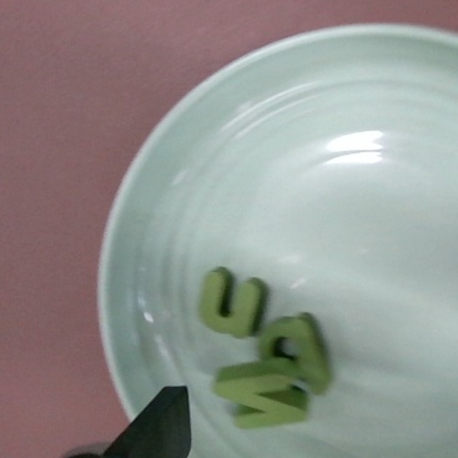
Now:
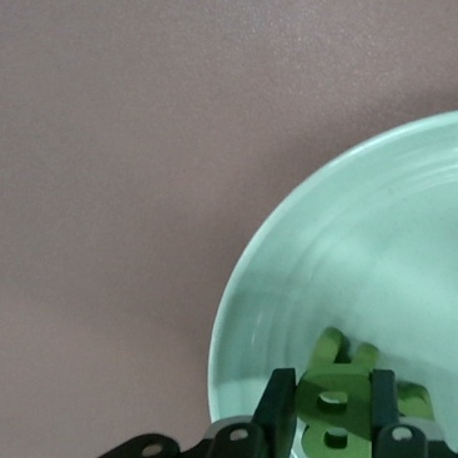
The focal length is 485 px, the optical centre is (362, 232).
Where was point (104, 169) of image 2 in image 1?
[5, 142]
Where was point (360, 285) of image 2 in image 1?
[240, 221]
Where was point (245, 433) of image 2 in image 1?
on the gripper
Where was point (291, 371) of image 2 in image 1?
on the gripper
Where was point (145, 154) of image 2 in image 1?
[41, 124]
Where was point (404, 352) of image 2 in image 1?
[288, 282]
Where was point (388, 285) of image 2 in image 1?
[266, 218]
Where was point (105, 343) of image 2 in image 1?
[18, 312]
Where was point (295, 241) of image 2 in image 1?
[172, 181]
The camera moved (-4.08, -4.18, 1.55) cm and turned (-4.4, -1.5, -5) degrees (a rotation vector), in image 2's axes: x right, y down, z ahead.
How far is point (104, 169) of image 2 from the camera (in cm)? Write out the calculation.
Match in image 1: (5, 142)
Lens distortion: too large to triangulate
Estimated depth ≈ 18.6 cm
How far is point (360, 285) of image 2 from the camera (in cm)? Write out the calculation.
Match in image 1: (240, 221)
Lens distortion: small
With the camera's turn undone = (240, 221) rotated by (4.4, 1.5, 5) degrees = (256, 174)
Disparity in y = 174 - 285 = -111 px
Pixels from centre = 174 - 232 = -58 px
Depth = (focal length · move down - pixels from centre · move ahead) / disparity = (485 · (-4.18) - (-58) · 1.55) / (-111) = (-2027.3 - (-89.9)) / (-111) = -1937.4 / (-111) = 17.5 cm
